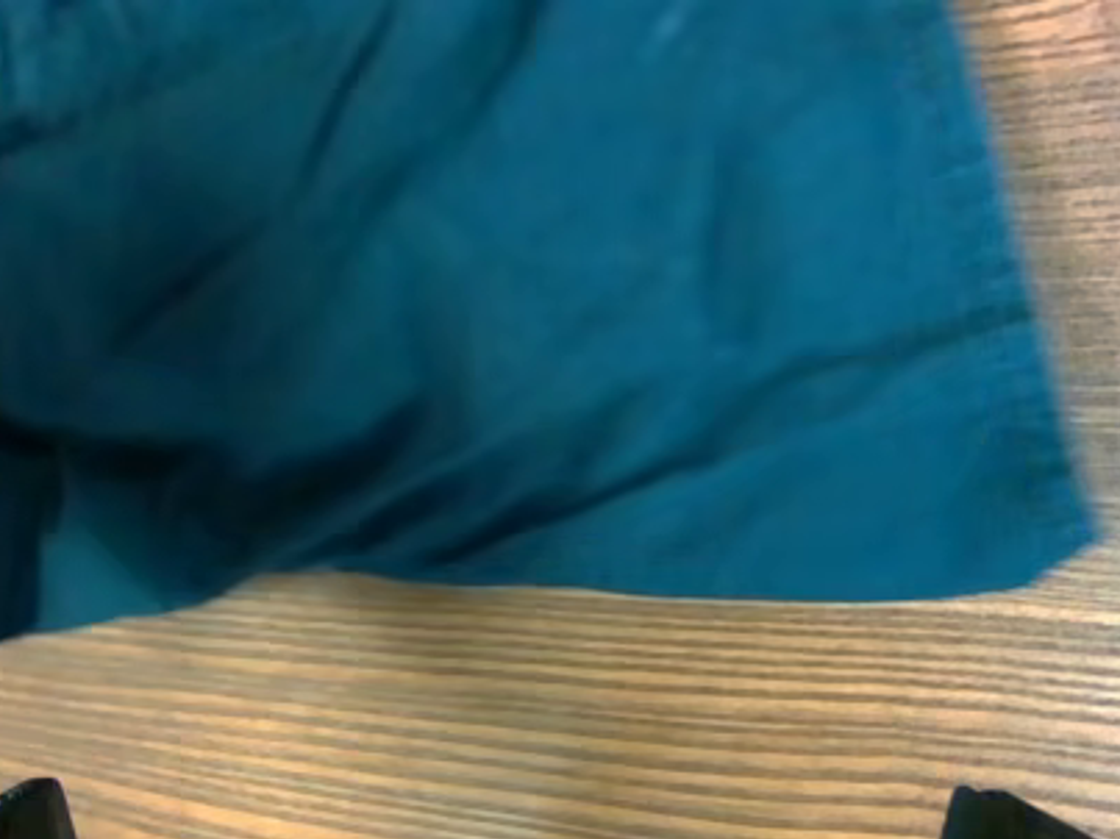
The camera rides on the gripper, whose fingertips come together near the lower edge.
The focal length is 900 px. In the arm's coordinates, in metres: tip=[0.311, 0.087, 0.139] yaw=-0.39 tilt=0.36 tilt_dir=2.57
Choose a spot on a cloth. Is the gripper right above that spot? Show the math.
Cloth: at (346, 309)
Going straight down, the gripper lands at: (738, 440)
Offset right in the image: about -0.111 m
Offset up in the image: about 0.026 m
Image right, in the arm's axes = (cos(yaw), sin(yaw)) = (cos(-0.39), sin(-0.39)) = (0.925, -0.380)
Image up, in the arm's axes = (-sin(yaw), cos(yaw)) = (0.380, 0.925)
Move = offset right * image right + offset up * image up = -0.111 * (0.925, -0.380) + 0.026 * (0.380, 0.925) = (-0.093, 0.066) m
New position = tip + move = (0.311, 0.087) + (-0.093, 0.066) = (0.218, 0.153) m
Length of the move = sqrt((-0.093)^2 + 0.066^2) = 0.114 m
Lined up (within 0.02 m)? 0.114 >= 0.02, so no
